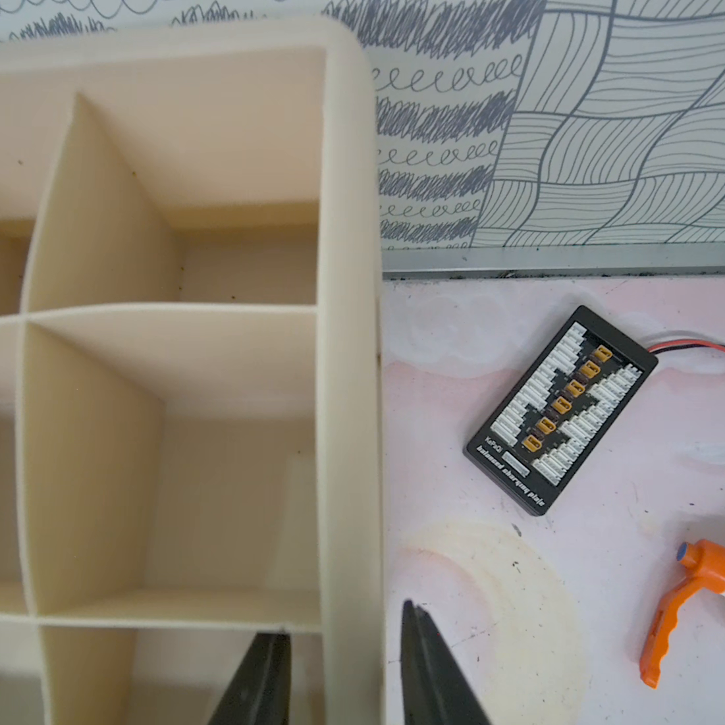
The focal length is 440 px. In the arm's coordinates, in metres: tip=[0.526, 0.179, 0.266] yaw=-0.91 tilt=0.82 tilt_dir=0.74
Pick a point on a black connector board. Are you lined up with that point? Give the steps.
Black connector board: pixel (542, 429)
Where the gripper would land if lowered vertically: (344, 641)
Offset right in the picture ≈ 0.128 m
Offset up in the picture ≈ 0.102 m
Picture right, in the arm's axes = (cos(yaw), sin(yaw)) = (cos(-0.91), sin(-0.91)) = (0.614, -0.790)
Picture up, in the arm's axes = (-sin(yaw), cos(yaw)) = (0.790, 0.614)
Move = offset right · picture right + offset up · picture up = 0.128 · (0.614, -0.790) + 0.102 · (0.790, 0.614) = (0.159, -0.038) m
Goal = tip + move = (0.526, 0.179) + (0.159, -0.038) = (0.685, 0.141) m
Distance to move = √(0.159² + (-0.038)²) = 0.163 m
Lined up (within 0.02 m)? 0.163 ≥ 0.02, so no
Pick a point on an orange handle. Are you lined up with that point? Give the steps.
Orange handle: pixel (710, 561)
Where the gripper would land if lowered vertically: (344, 641)
Offset right in the picture ≈ 0.219 m
Offset up in the picture ≈ 0.019 m
Picture right, in the arm's axes = (cos(yaw), sin(yaw)) = (cos(-0.91), sin(-0.91)) = (0.614, -0.790)
Picture up, in the arm's axes = (-sin(yaw), cos(yaw)) = (0.790, 0.614)
Move = offset right · picture right + offset up · picture up = 0.219 · (0.614, -0.790) + 0.019 · (0.790, 0.614) = (0.149, -0.161) m
Goal = tip + move = (0.526, 0.179) + (0.149, -0.161) = (0.675, 0.018) m
Distance to move = √(0.149² + (-0.161)²) = 0.219 m
Lined up (within 0.02 m)? 0.219 ≥ 0.02, so no
